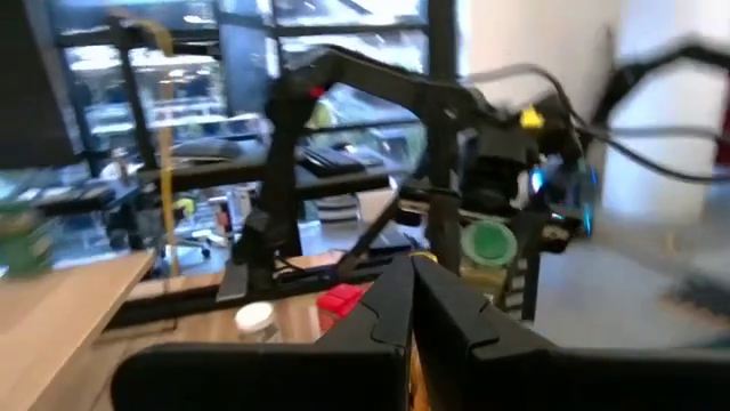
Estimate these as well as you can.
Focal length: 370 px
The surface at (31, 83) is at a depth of 2.351 metres.
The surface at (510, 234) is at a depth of 0.335 metres.
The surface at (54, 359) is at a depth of 0.343 metres.
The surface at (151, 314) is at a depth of 0.658 metres.
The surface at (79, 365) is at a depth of 0.556 metres.
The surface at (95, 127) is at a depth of 2.591 metres.
